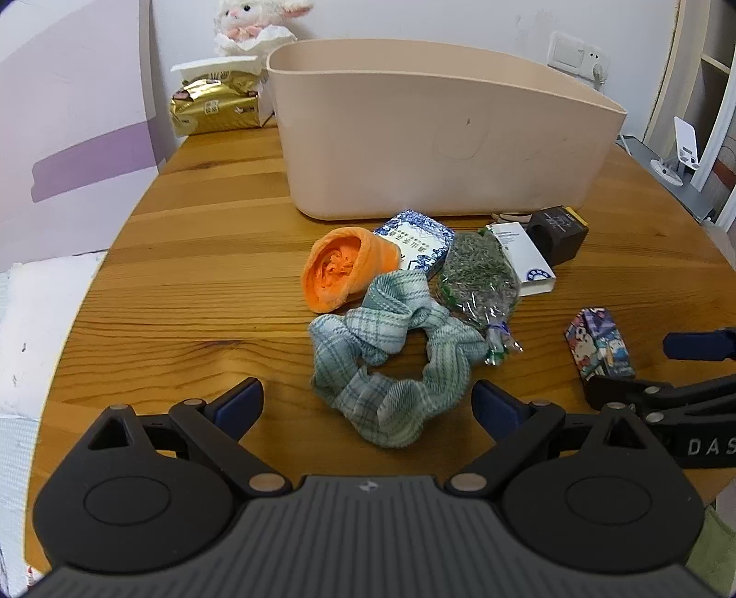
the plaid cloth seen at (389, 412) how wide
7.2 cm wide.

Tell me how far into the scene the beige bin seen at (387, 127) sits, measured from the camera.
I'd say 18.8 cm.

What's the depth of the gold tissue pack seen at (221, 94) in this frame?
36.5 cm.

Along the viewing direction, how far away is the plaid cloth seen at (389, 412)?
Estimated at 14.1 cm.

